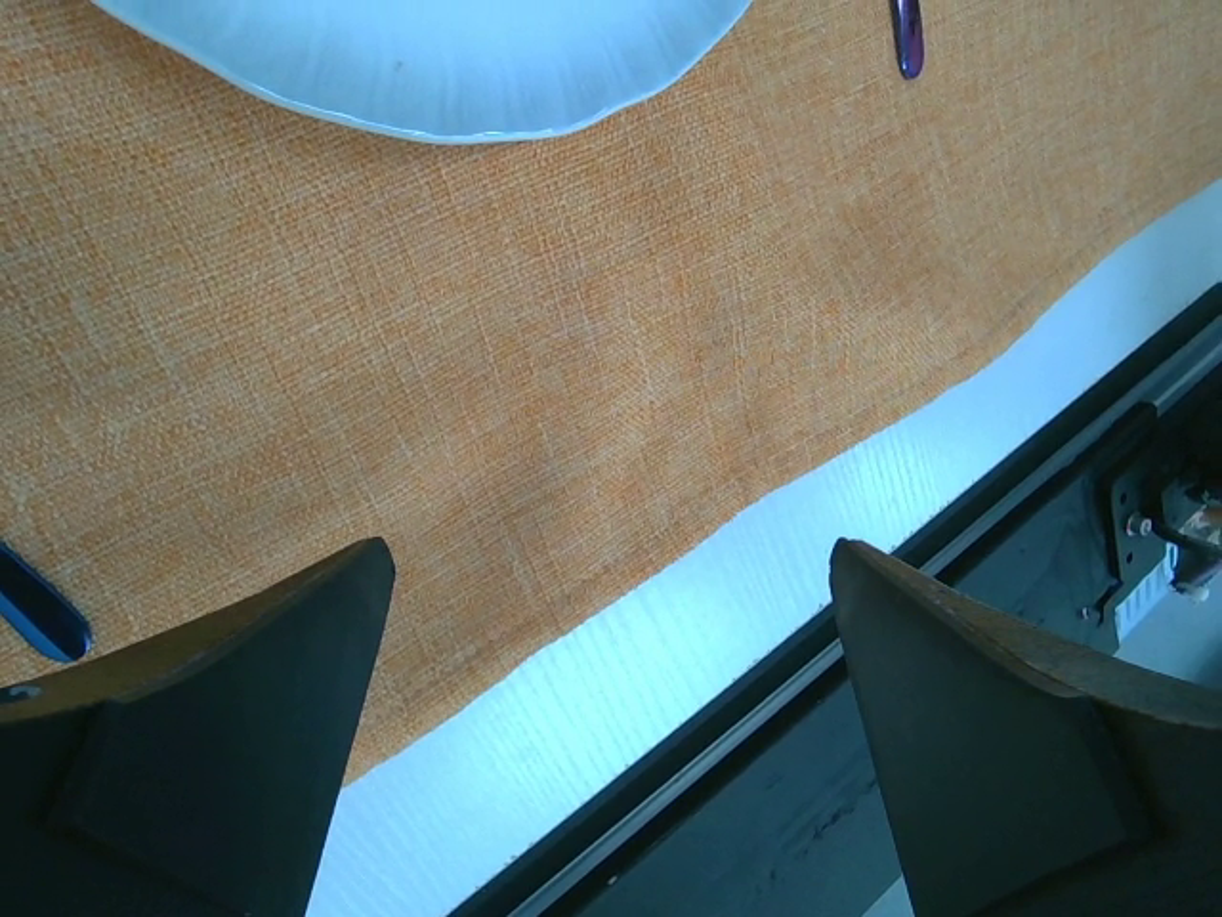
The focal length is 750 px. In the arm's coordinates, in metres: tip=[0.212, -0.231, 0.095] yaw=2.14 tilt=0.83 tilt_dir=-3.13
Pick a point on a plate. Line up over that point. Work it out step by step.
Plate: at (434, 71)
Spot straight below the gripper: (474, 481)
Offset right in the picture: about -0.018 m
Offset up in the picture: about 0.097 m
Picture right, in the arm's axes = (cos(yaw), sin(yaw)) = (cos(2.14), sin(2.14)) = (-0.539, 0.842)
Picture up, in the arm's axes = (-sin(yaw), cos(yaw)) = (-0.842, -0.539)
Move = offset right * picture right + offset up * picture up = -0.018 * (-0.539, 0.842) + 0.097 * (-0.842, -0.539) = (-0.072, -0.067) m
Goal = tip + move = (0.212, -0.231) + (-0.072, -0.067) = (0.140, -0.298) m
Distance to move = sqrt((-0.072)^2 + (-0.067)^2) = 0.098 m
Lined up already (within 0.02 m)? 0.098 >= 0.02, so no
